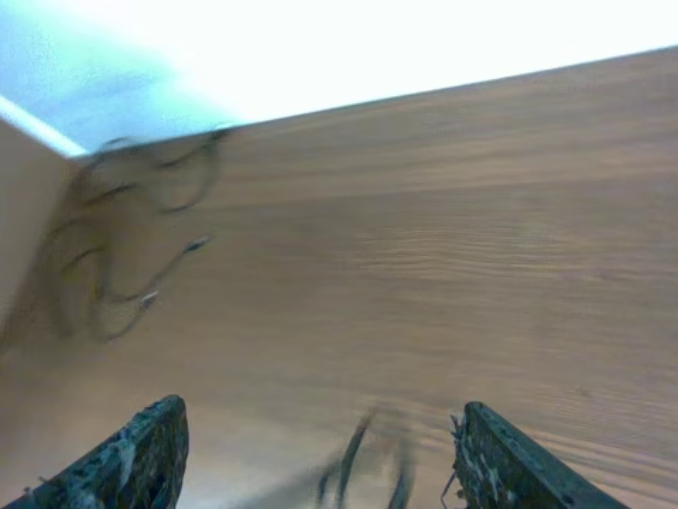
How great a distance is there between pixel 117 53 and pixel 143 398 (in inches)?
18.95

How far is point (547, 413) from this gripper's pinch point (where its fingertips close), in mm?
346

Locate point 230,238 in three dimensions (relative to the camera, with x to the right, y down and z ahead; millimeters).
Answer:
(-152, -23, 640)

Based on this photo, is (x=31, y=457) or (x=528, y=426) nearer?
(x=528, y=426)

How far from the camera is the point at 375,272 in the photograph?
0.51 metres

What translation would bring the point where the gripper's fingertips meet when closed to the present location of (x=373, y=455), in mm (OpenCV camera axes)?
(35, 153, 334)

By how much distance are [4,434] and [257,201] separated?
0.54 meters

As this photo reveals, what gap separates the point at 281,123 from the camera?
0.69 m

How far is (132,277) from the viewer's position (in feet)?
2.32

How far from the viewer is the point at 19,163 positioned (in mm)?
864

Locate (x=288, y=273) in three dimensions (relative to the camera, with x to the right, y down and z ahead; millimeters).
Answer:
(-62, 23, 564)

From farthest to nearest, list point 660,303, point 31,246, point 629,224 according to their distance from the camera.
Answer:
point 31,246 → point 629,224 → point 660,303

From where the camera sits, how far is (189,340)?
596 millimetres

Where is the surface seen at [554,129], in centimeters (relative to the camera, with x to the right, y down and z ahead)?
(22.5, -13.1, 48.2)

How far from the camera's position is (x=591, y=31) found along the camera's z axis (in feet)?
1.53

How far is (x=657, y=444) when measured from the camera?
33.9 cm

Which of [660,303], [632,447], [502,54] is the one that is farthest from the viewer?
[502,54]

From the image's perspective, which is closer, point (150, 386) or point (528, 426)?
point (528, 426)

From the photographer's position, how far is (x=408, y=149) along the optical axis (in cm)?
55.9

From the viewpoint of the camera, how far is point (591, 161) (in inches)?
17.70

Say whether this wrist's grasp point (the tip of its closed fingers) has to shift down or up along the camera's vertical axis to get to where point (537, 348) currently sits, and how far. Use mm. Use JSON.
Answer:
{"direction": "down", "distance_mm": 47}

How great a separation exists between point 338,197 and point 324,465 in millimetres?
309

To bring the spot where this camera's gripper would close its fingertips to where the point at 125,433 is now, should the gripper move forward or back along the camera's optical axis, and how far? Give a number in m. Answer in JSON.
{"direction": "back", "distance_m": 0.022}

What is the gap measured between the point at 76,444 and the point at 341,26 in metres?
0.64

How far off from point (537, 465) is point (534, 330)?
37.5cm

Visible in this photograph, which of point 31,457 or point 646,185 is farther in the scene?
point 31,457

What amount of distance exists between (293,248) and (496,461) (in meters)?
0.51
